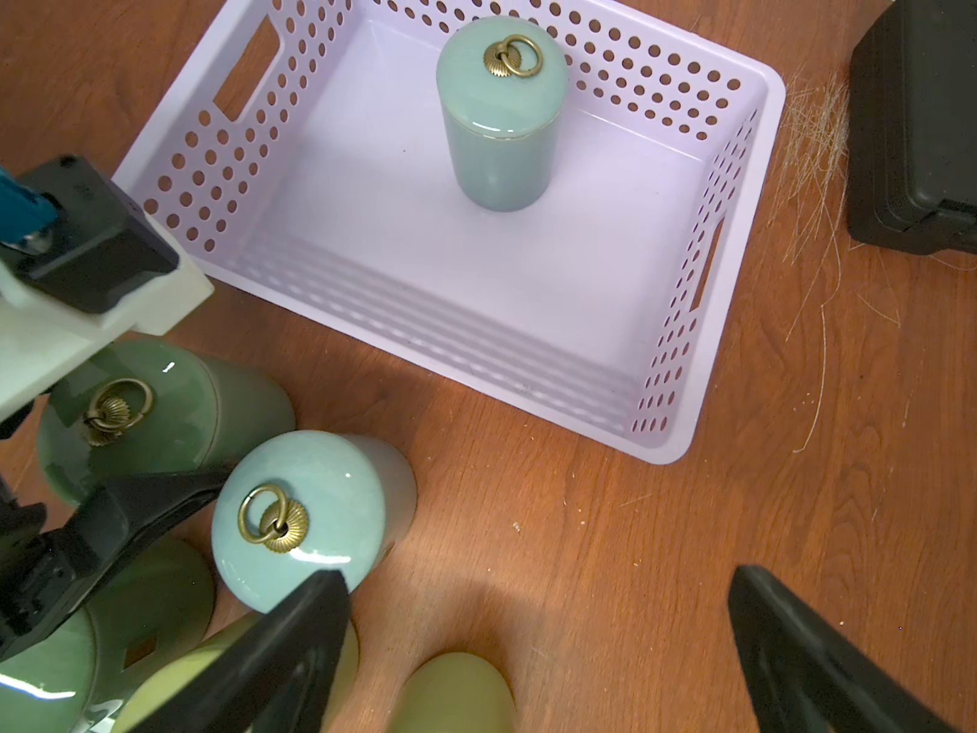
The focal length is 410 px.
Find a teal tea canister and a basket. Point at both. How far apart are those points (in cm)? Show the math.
Teal tea canister: at (501, 74), depth ~ 23.6 cm
Basket: at (562, 303), depth ~ 31.1 cm
Difference in the image plane ~ 11.9 cm
Depth difference = 31.1 - 23.6 = 7.5 cm
Total distance = sqrt(difference in the image plane**2 + depth difference**2) = sqrt(11.9**2 + 7.5**2) = 14.1 cm
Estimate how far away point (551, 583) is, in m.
0.277
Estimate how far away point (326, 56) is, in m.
0.319
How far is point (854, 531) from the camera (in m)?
0.300
